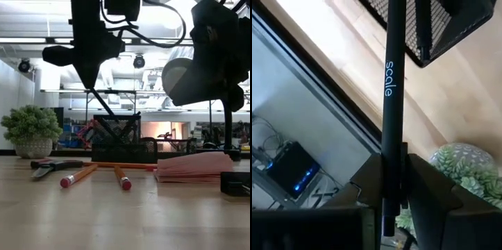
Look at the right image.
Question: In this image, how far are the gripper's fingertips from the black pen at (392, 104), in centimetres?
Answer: 3.1 centimetres

